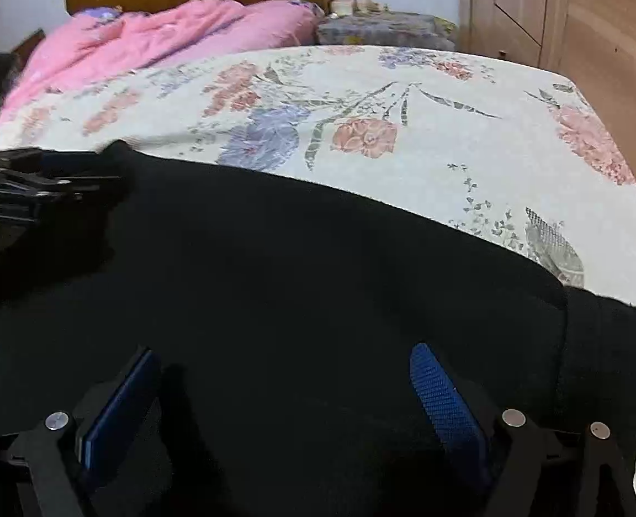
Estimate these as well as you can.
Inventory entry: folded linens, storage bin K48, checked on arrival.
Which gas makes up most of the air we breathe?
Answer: Nitrogen
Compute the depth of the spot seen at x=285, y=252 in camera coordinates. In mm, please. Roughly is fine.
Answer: approx. 147 mm
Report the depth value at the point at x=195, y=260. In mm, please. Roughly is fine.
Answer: approx. 148 mm
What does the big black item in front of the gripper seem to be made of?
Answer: It seems to be made of soft fabric.
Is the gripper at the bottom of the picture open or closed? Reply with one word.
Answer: Open
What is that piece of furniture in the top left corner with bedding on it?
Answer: It looks like a bed.
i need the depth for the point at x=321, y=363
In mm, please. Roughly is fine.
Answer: approx. 117 mm
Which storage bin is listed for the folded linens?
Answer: The folded linens are listed in storage bin K48.
